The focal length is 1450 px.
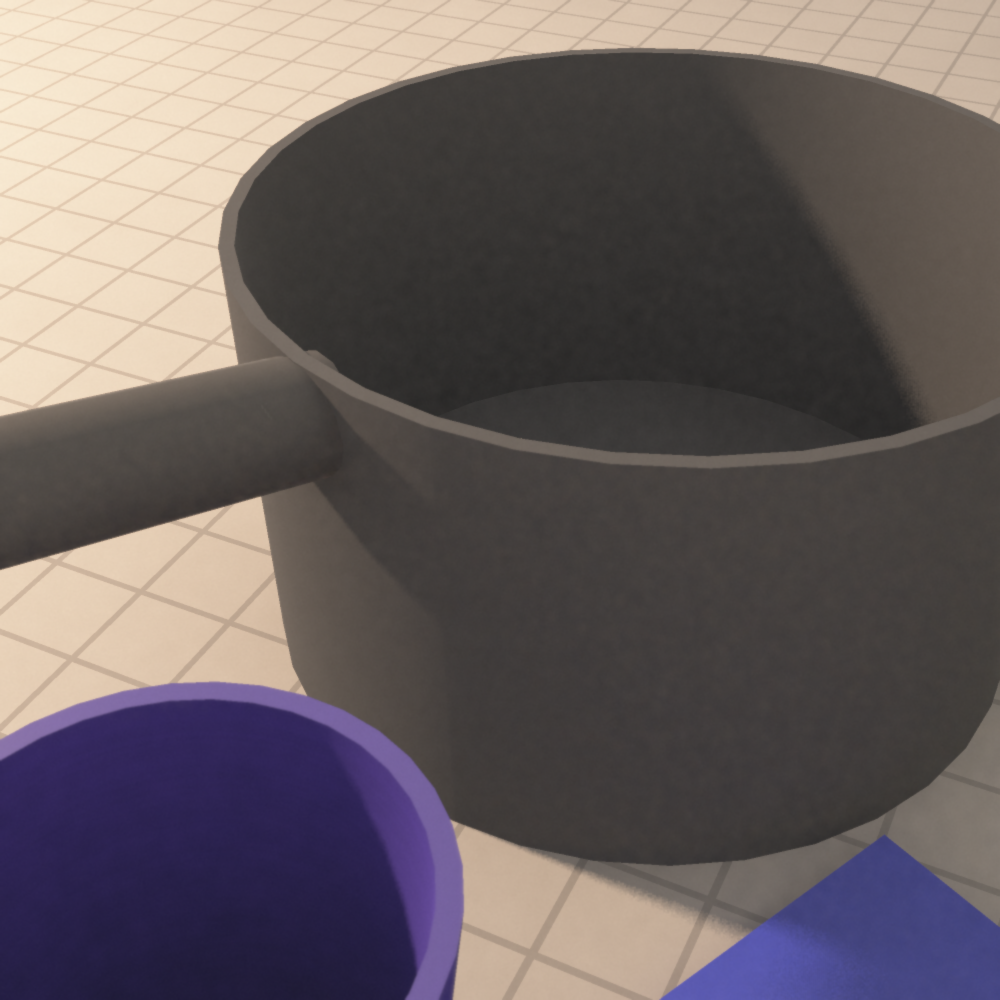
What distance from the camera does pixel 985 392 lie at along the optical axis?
329mm

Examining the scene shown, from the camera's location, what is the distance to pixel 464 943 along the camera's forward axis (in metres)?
0.261

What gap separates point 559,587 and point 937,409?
154 millimetres

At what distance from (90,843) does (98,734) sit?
0.017 metres

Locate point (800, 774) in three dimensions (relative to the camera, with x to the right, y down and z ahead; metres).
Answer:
(0.054, 0.050, 0.263)

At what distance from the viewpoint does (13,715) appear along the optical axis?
1.007ft

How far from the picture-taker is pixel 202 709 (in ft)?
0.582

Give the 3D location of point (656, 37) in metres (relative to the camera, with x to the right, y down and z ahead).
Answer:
(0.067, -0.197, 0.618)

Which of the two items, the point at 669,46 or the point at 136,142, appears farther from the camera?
the point at 669,46

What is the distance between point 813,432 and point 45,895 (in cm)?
25.1

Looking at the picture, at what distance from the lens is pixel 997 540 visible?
248 millimetres

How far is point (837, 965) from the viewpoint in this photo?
249 millimetres

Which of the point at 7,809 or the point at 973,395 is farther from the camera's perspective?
the point at 973,395

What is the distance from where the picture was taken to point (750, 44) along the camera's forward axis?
2.003 ft

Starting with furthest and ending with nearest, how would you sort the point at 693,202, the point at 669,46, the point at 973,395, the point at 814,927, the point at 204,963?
the point at 669,46
the point at 693,202
the point at 973,395
the point at 814,927
the point at 204,963

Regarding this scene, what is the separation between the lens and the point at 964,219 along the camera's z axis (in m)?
0.324

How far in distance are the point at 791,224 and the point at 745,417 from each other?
0.174 feet
